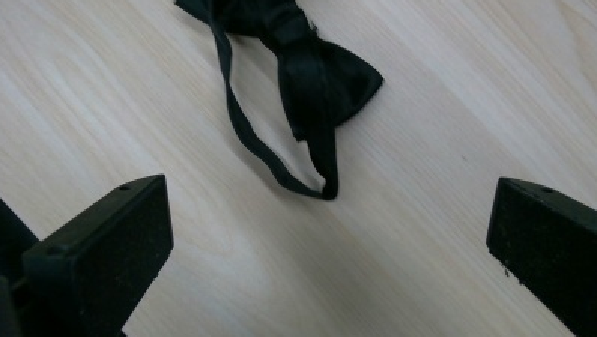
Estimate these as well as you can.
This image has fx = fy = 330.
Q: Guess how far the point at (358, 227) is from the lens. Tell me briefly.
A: Depth: 150 mm.
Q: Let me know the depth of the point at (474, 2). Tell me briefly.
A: Somewhere near 153 mm.
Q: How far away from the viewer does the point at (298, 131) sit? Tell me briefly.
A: Maybe 138 mm.
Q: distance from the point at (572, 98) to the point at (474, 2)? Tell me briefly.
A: Looks like 64 mm.
